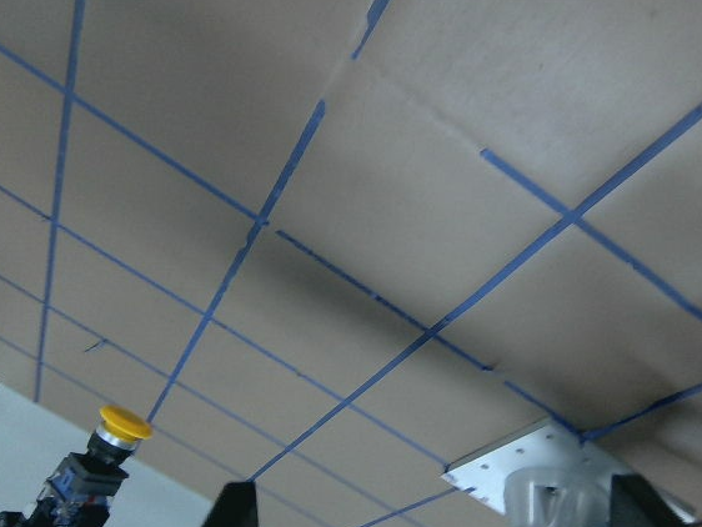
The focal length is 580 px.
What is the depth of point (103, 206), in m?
0.736
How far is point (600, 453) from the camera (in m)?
0.747
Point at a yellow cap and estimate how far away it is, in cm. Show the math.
Pixel: (123, 422)
Edge pixels: (100, 410), (146, 437)
Span in pixels = √((146 - 100)² + (437 - 410)²) = 53 px
Physical span ≈ 4.9 cm
Distance = focal length × physical span / span in pixels = 580 × 4.9 / 53 = 53.6 cm
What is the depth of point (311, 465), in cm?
106.2
